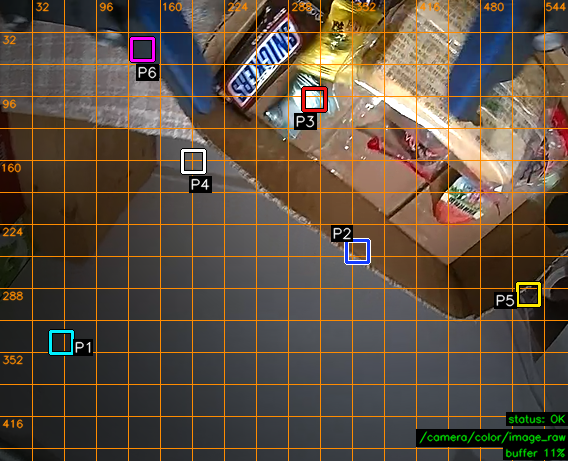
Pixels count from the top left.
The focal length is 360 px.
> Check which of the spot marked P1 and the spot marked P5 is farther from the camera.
The spot marked P5 is more distant.
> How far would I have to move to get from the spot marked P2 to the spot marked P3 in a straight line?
I'd say 98 millimeters.
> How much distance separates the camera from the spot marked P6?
It's roughly 80 millimeters from the lens.
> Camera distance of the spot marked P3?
It's 215 millimeters away.
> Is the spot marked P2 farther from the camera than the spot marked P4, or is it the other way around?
It's the spot marked P4.
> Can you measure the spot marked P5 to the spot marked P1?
~969 millimeters
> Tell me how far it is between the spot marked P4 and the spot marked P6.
I'd say 982 millimeters.
